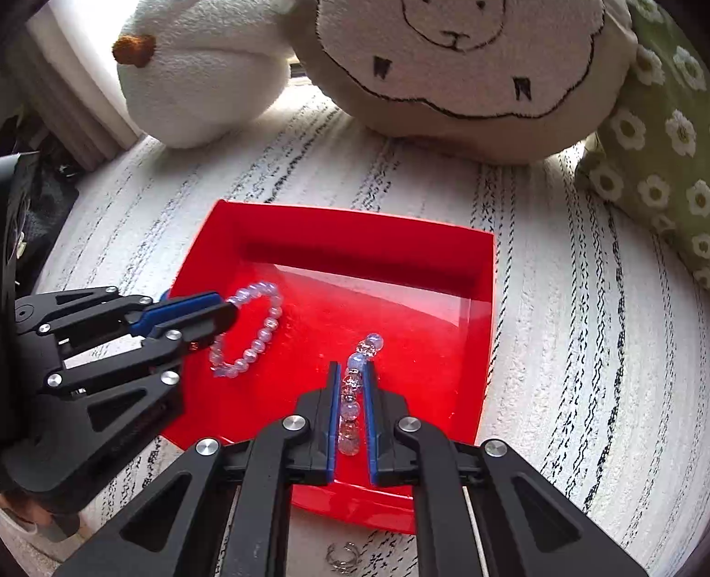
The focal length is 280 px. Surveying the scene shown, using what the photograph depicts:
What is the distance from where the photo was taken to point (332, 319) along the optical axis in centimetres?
20.3

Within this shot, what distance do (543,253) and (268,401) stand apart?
0.828ft

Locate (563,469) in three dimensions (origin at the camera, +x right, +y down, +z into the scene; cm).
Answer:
(15.5, 13.1, 13.3)

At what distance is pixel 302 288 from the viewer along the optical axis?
0.22 m

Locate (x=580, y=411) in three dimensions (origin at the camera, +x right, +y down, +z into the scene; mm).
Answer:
(172, 92, 148)

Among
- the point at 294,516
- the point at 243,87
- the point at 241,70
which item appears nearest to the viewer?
the point at 294,516

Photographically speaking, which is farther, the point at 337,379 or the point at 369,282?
the point at 369,282

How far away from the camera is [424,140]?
0.26 meters

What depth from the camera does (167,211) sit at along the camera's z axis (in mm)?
291

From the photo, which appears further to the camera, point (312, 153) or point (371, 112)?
point (312, 153)

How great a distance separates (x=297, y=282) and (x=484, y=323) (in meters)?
0.14

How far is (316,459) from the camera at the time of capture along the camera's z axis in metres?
0.07

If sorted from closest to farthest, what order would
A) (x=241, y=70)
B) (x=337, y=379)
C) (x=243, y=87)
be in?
(x=337, y=379), (x=241, y=70), (x=243, y=87)

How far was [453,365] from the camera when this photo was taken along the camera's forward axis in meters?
0.18

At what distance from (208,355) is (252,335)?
0.04 m

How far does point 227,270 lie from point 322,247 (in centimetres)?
8.3

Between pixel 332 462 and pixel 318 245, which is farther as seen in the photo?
pixel 318 245

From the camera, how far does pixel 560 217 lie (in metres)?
0.22

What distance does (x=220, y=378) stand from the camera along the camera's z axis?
0.19m

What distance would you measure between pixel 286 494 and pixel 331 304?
0.16 metres

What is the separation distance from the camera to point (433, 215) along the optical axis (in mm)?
233

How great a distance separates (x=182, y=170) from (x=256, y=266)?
0.24 meters

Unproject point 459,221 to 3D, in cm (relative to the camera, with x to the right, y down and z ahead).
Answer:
(9.0, -5.8, 22.7)
